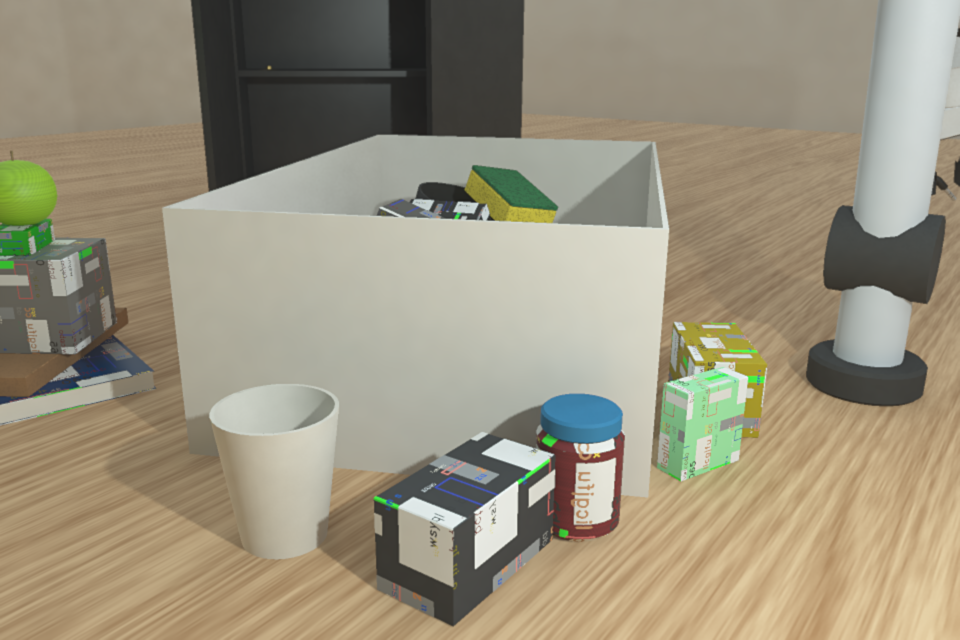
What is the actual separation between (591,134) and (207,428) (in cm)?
294.6

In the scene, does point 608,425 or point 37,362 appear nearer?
point 608,425

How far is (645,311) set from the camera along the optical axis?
632 millimetres

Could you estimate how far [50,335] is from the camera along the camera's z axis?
858mm

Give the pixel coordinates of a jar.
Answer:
(584, 463)

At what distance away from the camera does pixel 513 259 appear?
2.094ft

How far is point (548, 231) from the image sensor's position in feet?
2.056

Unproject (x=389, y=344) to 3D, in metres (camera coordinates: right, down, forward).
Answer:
(-0.073, 0.020, 0.678)

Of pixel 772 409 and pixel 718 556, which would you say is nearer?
pixel 718 556

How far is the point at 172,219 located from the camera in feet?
2.227

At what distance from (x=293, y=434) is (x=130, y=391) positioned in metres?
0.395

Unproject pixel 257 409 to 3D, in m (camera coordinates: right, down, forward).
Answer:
(-0.166, 0.067, 0.627)

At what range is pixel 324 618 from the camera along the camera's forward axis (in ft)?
1.749

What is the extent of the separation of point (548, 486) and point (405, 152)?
753 mm

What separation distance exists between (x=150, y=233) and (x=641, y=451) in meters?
1.238

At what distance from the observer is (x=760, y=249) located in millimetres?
1514

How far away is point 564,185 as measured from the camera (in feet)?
3.966

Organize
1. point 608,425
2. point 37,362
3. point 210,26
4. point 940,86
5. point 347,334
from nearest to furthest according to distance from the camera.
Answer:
point 608,425 → point 347,334 → point 940,86 → point 37,362 → point 210,26
